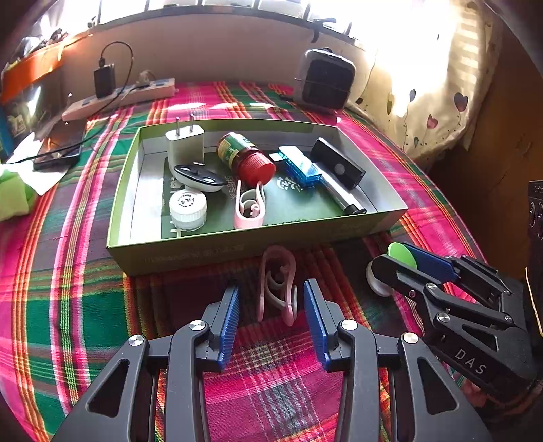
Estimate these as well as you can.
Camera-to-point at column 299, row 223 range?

12.5 cm

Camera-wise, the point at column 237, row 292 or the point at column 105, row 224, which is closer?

the point at column 237, row 292

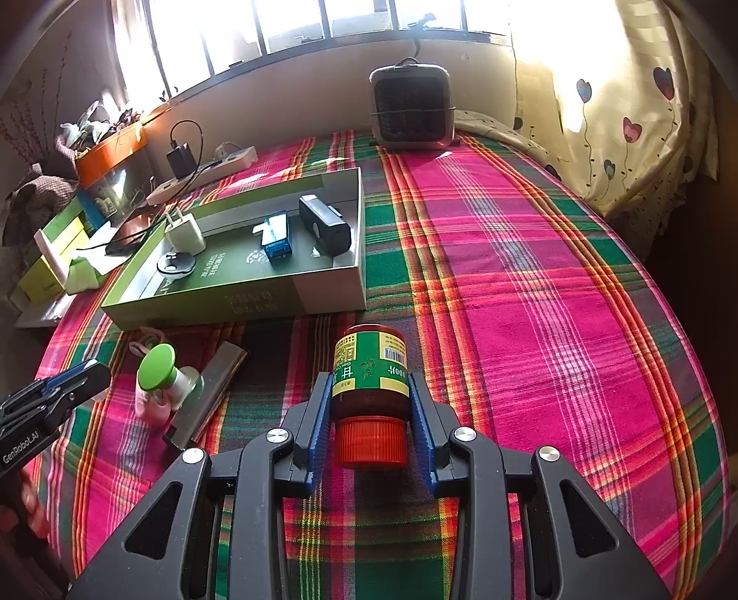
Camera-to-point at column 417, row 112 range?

31.5 cm

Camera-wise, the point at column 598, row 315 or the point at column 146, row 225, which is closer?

the point at column 598, row 315

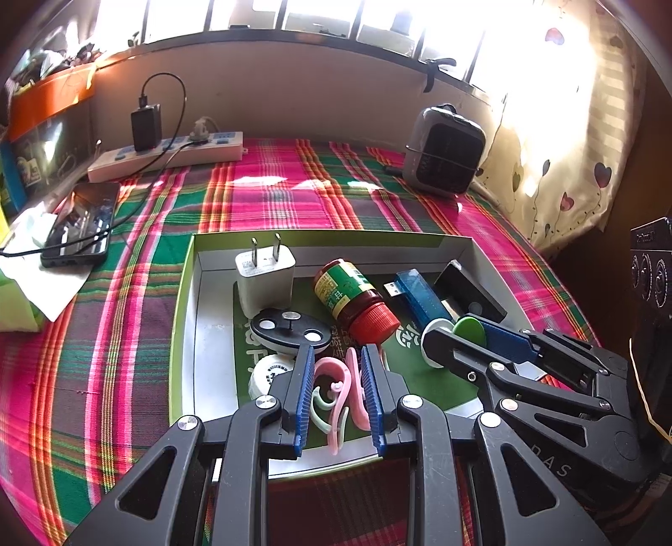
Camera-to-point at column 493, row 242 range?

31.4 cm

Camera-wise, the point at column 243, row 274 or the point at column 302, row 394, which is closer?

the point at column 302, row 394

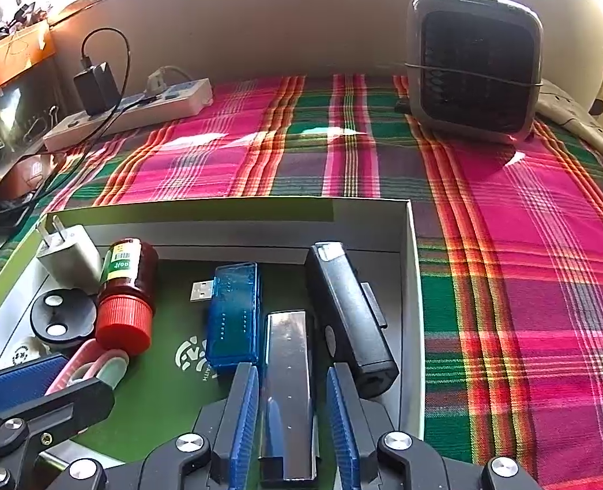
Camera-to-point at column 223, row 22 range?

44.0 cm

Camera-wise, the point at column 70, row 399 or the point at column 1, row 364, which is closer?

the point at column 70, row 399

